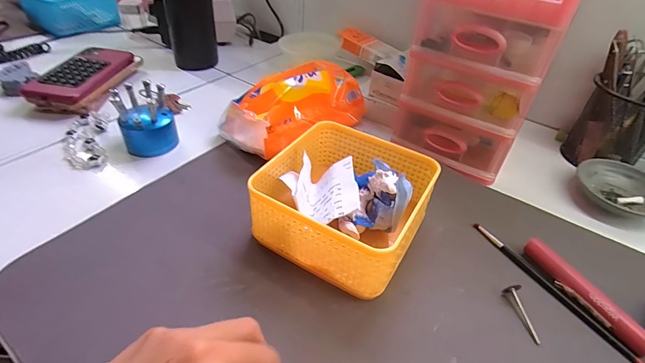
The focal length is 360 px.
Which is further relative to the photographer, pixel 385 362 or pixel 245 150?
pixel 245 150

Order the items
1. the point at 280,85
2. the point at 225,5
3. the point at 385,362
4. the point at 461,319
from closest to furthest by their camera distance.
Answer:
the point at 385,362 < the point at 461,319 < the point at 280,85 < the point at 225,5

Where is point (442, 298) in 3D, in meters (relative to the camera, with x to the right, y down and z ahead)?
(0.097, 0.094, 0.297)

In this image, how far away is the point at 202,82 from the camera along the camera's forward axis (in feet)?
1.87

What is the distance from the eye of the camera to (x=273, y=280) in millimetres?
303

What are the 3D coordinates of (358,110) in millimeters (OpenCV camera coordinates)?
(47, -93, 479)

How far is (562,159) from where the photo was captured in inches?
18.38

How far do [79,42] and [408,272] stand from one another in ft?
2.25

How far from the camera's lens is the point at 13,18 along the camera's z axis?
2.413 ft

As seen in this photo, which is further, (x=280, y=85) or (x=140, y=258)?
(x=280, y=85)

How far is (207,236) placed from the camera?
0.35 meters

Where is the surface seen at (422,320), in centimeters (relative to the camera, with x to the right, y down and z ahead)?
(7.7, 10.7, 28.2)

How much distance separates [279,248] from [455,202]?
19.2cm

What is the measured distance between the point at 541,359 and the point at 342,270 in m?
0.15

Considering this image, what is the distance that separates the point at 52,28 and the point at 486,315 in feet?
2.64

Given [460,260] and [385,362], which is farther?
[460,260]

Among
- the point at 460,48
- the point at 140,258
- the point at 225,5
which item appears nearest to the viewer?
the point at 140,258

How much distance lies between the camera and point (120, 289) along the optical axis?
295 millimetres

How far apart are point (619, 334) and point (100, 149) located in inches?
20.40

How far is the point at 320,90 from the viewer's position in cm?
44.3

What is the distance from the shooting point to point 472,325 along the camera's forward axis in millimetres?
281

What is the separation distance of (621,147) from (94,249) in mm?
563

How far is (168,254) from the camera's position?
1.058 feet
